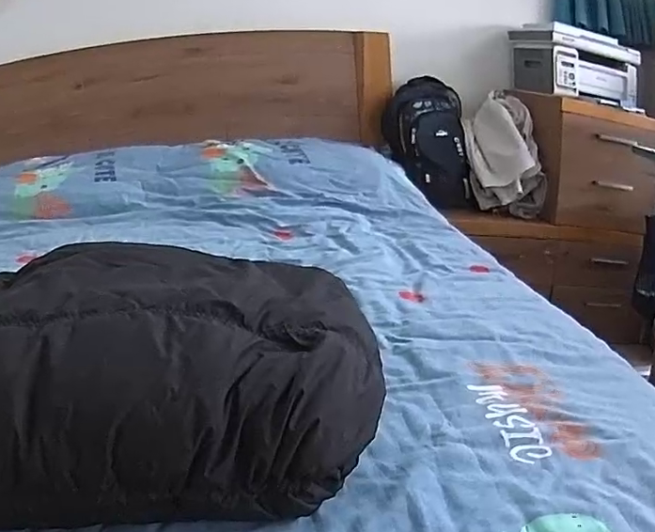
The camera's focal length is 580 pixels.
Which one is farther, camera-wise: pixel <53, 218> or pixel <521, 504>? Return JSON. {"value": "pixel <53, 218>"}
Give an estimate of the distance between pixel <53, 218> and pixel <46, 352>. (Unit: cm) Return JSON. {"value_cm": 117}
Distance between pixel <272, 1> and pixel <534, 202> please
(Unit: cm) Return JSON. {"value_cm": 108}
In this picture, how far from the camera is pixel <426, 226> in cm? Return JSON. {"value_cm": 135}
For this image, determine the depth of pixel <272, 1>. (Unit: cm) Return JSON. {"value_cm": 186}
Can you tell how far pixel <46, 352> is from the camera in cm? Return JSON. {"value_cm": 38}
Report the point-to-point distance between pixel <426, 318> and pixel <426, 226>. (Unit: cm) Return JSON. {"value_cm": 55}
Estimate the distance from the camera to pixel <534, 202>. (Unit: cm) Return JSON. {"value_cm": 191}
